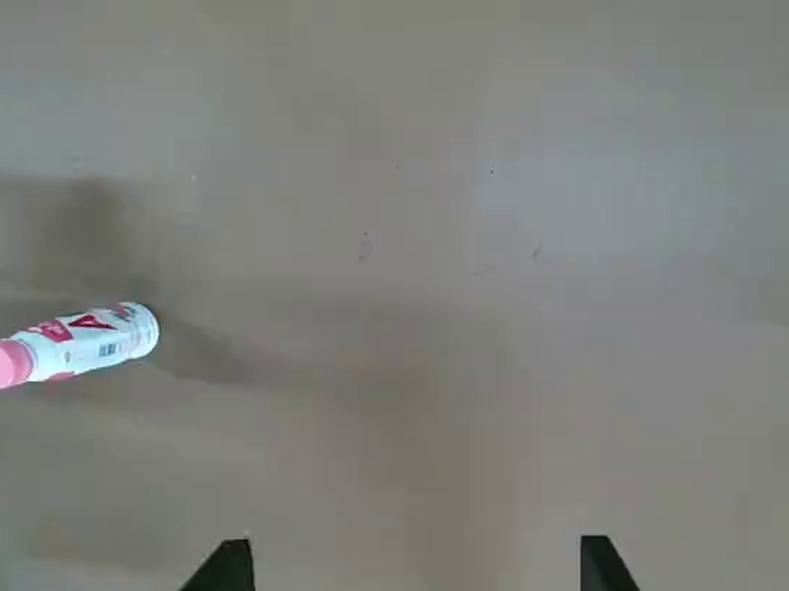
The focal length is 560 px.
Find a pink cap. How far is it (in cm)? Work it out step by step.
Pixel: (12, 359)
Opposite edges: (12, 340), (12, 385)
Size in pixels = 385 - 340 = 45 px
Actual size ≈ 3.8 cm
Depth = focal length * actual size / size in pixels = 560 * 3.8 / 45 = 47.3 cm
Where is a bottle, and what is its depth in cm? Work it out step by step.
Pixel: (98, 337)
Opposite edges: (64, 315), (79, 374)
Size in pixels = sqrt((79 - 64)^2 + (374 - 315)^2) = 61 px
Actual size ≈ 6.0 cm
Depth = focal length * actual size / size in pixels = 560 * 6.0 / 61 = 55.1 cm
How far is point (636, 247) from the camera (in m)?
0.613
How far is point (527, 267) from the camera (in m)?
0.624
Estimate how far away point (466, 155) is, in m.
0.605
